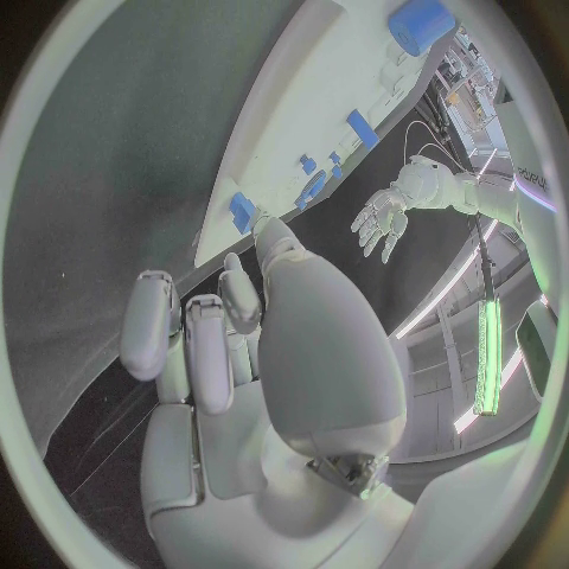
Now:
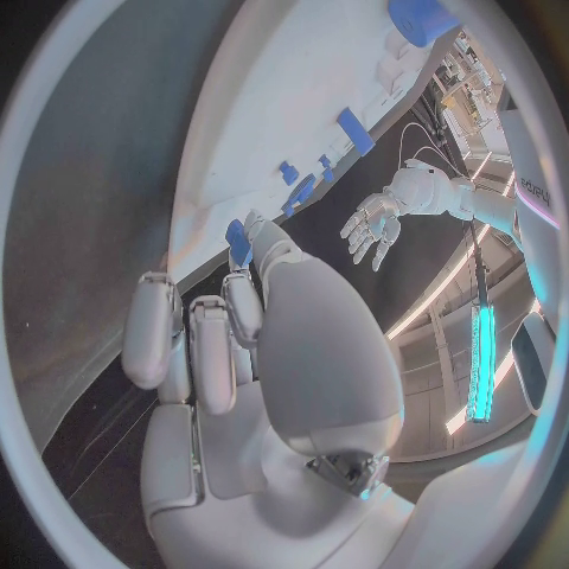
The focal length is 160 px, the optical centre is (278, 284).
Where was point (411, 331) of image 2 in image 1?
[420, 331]
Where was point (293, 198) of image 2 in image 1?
[306, 192]
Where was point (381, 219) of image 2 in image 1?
[388, 214]
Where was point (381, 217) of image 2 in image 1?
[388, 212]
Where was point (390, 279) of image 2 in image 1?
[398, 276]
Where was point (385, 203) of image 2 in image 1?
[392, 198]
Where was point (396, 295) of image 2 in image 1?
[404, 293]
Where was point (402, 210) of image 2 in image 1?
[408, 204]
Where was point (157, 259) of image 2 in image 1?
[190, 233]
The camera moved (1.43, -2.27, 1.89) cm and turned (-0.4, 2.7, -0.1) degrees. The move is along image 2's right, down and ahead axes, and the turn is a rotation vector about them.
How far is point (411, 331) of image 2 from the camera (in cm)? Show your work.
Match in image 1: (420, 331)
Lens distortion: too large to triangulate
Depth by eye ≈ 234.7 cm
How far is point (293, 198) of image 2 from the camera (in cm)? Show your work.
Match in image 1: (306, 192)
Lens distortion: too large to triangulate
Depth by eye ≈ 26.8 cm
